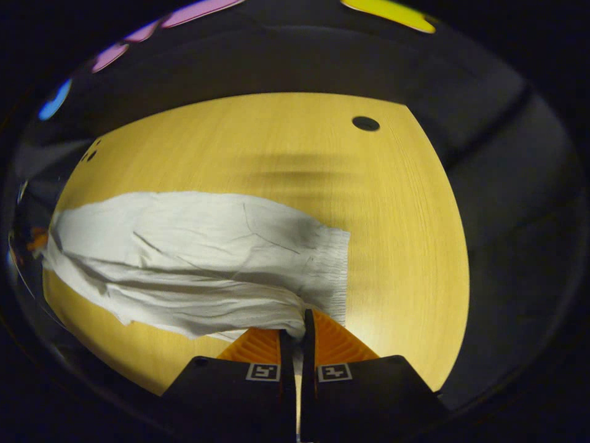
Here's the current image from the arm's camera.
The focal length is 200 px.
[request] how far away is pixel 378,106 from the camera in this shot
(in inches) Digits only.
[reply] 13.4
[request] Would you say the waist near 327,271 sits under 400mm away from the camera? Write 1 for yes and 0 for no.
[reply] 1
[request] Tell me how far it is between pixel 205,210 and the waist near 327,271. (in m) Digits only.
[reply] 0.166
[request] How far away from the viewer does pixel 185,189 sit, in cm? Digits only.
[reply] 24.7
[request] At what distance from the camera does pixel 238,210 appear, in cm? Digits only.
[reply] 22.6
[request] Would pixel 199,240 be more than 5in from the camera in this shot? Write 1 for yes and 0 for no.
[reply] 1
